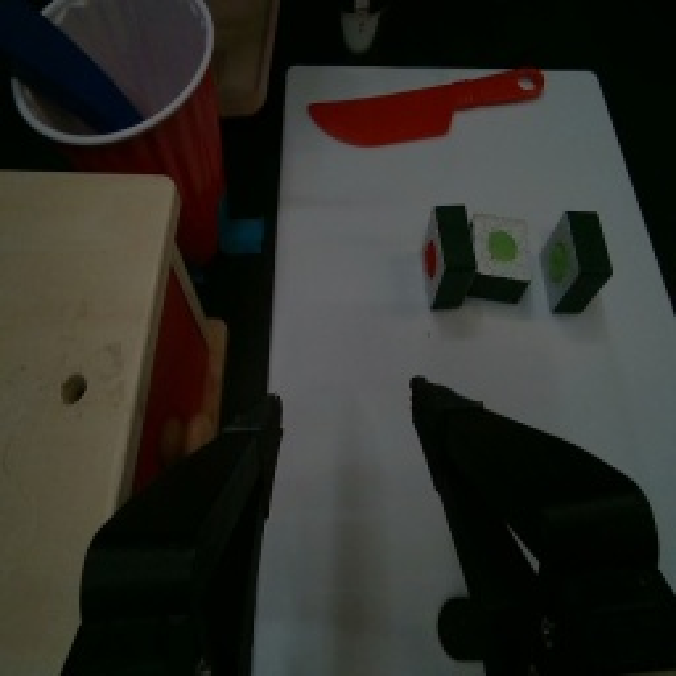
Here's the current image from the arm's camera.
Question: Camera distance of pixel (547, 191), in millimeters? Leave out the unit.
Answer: 318

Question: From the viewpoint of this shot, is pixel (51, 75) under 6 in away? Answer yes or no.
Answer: no

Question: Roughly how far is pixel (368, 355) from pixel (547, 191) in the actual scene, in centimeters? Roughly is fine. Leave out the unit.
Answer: 18

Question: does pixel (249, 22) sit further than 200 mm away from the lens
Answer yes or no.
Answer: yes

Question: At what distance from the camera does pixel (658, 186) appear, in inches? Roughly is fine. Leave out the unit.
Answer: 13

